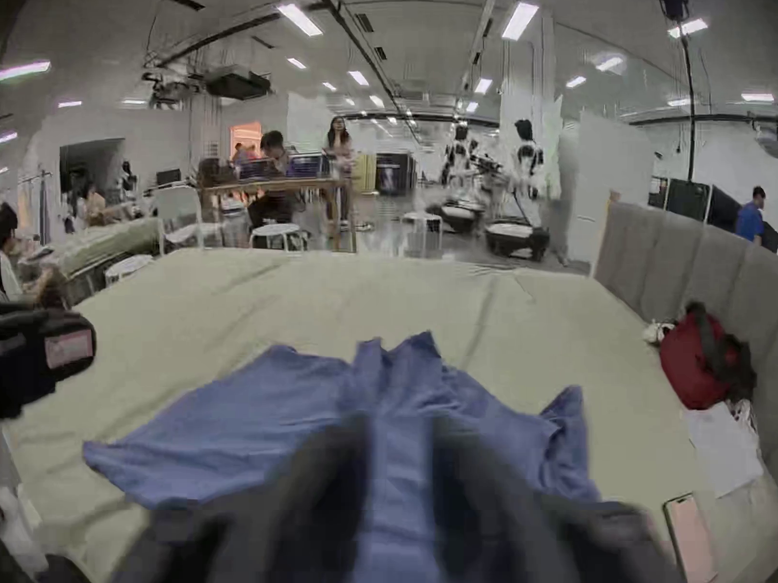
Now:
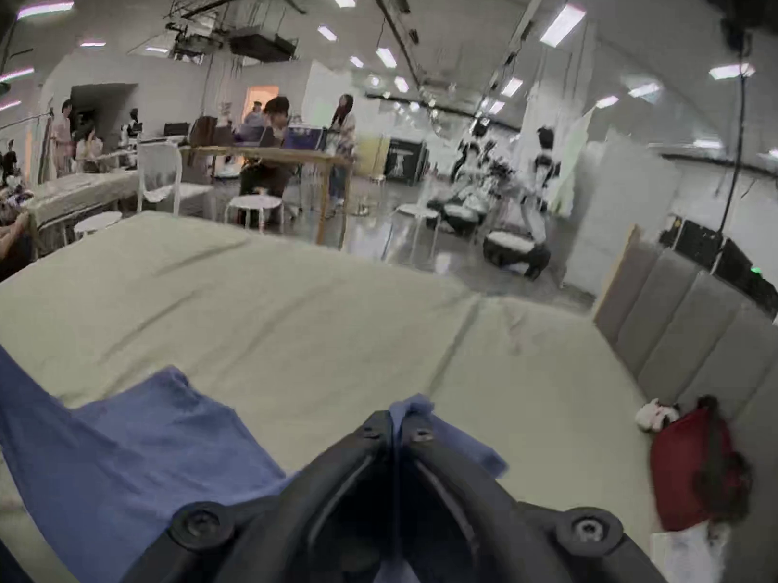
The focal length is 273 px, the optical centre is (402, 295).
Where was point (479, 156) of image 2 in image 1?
[465, 157]
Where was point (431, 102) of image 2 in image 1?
[407, 112]
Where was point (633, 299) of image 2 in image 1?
[620, 250]
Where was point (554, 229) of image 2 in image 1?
[548, 213]
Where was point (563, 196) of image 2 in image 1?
[550, 180]
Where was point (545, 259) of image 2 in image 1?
[545, 240]
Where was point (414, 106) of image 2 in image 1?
[392, 119]
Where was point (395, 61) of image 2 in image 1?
[366, 80]
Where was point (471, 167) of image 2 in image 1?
[460, 169]
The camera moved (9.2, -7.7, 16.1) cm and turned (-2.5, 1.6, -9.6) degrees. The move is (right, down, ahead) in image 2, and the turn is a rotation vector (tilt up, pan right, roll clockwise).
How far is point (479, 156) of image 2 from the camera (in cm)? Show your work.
In image 1: (465, 157)
Lens distortion: too large to triangulate
Estimated depth ≈ 306.9 cm
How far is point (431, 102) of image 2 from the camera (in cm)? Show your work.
In image 1: (407, 112)
Lens distortion: too large to triangulate
Estimated depth ≈ 634.0 cm
